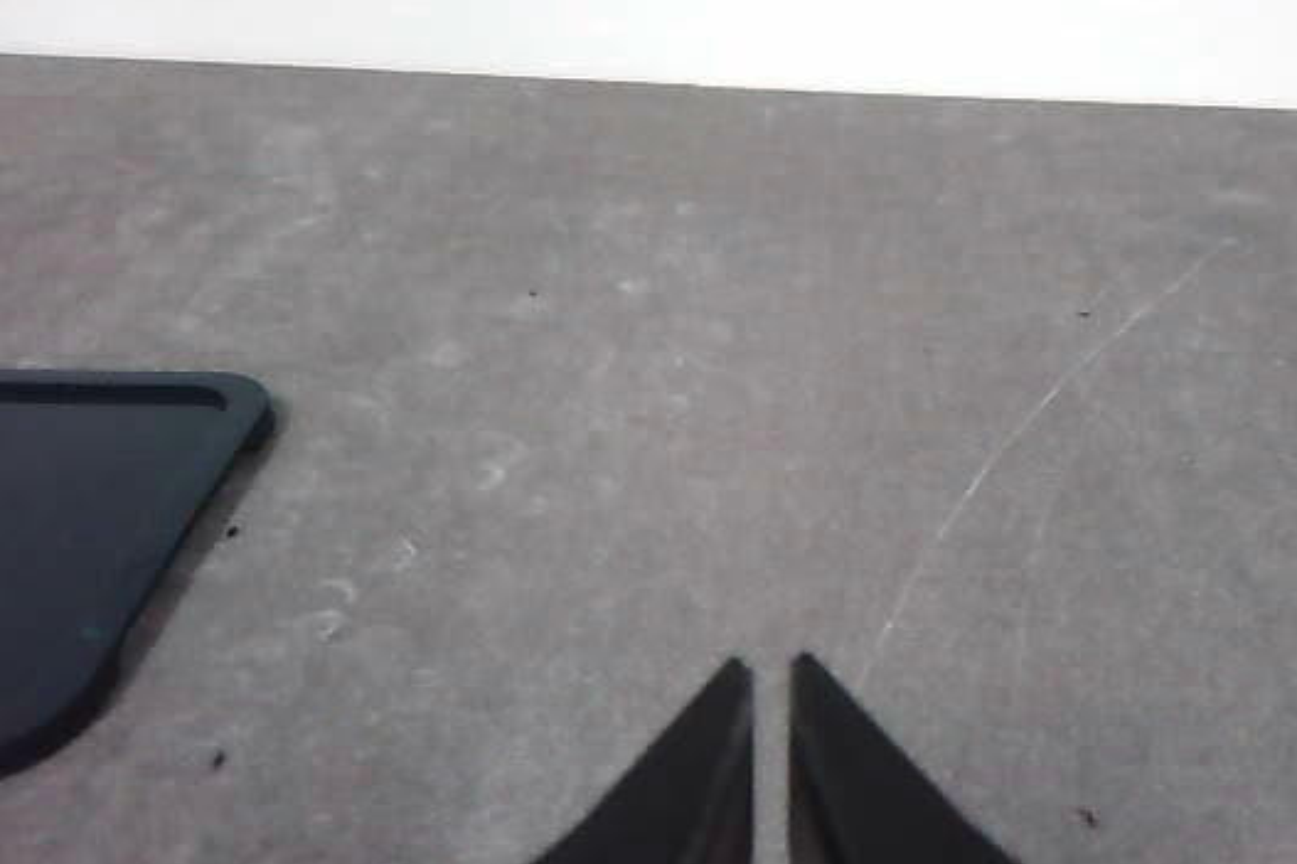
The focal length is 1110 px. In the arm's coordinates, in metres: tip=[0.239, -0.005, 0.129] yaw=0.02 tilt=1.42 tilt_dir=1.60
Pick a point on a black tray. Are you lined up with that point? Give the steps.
Black tray: at (57, 555)
Spot straight below the gripper: below the image
Gap right in the image ~ -0.193 m
Gap up in the image ~ 0.152 m
Image right, in the arm's axes = (cos(yaw), sin(yaw)) = (cos(0.02), sin(0.02)) = (1.000, 0.020)
Image up, in the arm's axes = (-sin(yaw), cos(yaw)) = (-0.020, 1.000)
Move = gap right * image right + gap up * image up = -0.193 * (1.000, 0.020) + 0.152 * (-0.020, 1.000) = (-0.196, 0.148) m
Target = tip + move = (0.239, -0.005) + (-0.196, 0.148) = (0.043, 0.143) m
Distance to move = sqrt((-0.196)**2 + 0.148**2) = 0.246 m
Lined up (within 0.02 m)? 0.246 >= 0.02, so no
